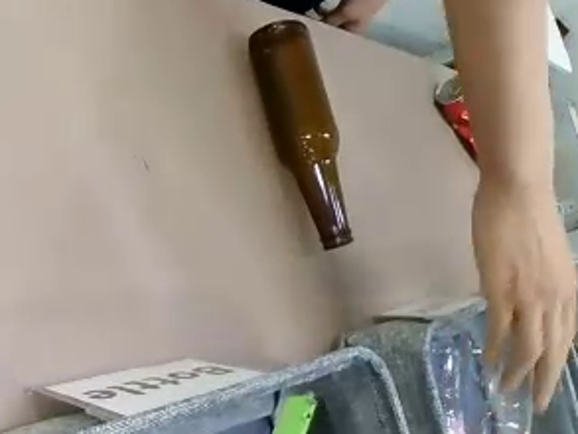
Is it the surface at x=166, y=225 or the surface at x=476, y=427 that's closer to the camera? I'd say the surface at x=166, y=225.
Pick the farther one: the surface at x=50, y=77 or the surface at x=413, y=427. The surface at x=413, y=427 is deeper.
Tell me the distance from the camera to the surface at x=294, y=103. 57.5 cm from the camera.
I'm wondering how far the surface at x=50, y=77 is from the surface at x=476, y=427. About 54.0 cm.
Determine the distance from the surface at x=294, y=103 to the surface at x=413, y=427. roughly 27.2 cm
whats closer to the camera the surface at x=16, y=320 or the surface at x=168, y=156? The surface at x=16, y=320, by the look of it.
